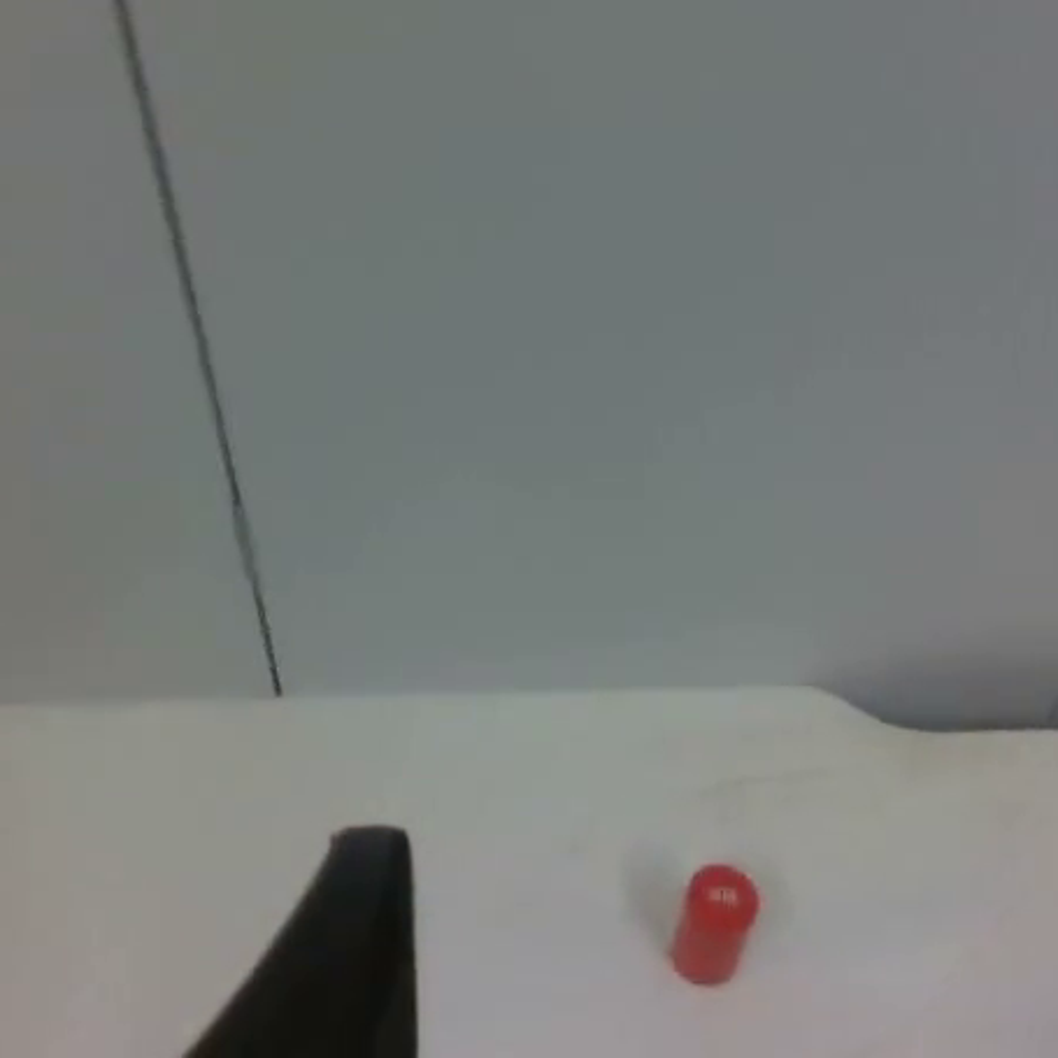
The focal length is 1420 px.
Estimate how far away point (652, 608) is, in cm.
67.8
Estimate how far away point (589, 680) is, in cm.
72.0
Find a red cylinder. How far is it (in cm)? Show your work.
Position in the image: (715, 924)
Endpoints: (681, 913), (747, 935)
Apparent size = √((747 - 681)² + (935 - 913)²) = 70 px
Real size ≈ 2.7 cm
Depth = focal length · real size / apparent size = 1420 · 2.7 / 70 = 54.8 cm
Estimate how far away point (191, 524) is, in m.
0.623
